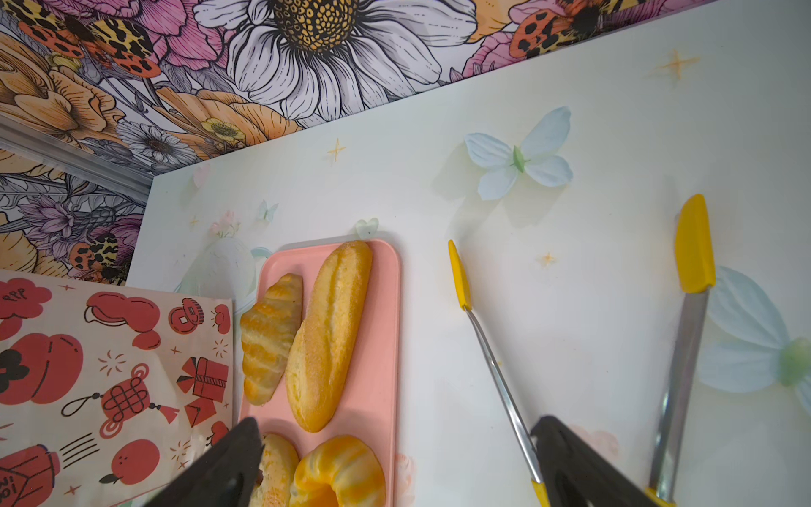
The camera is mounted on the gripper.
jaw tip to the pink tray near (364, 418) distance:
23 cm
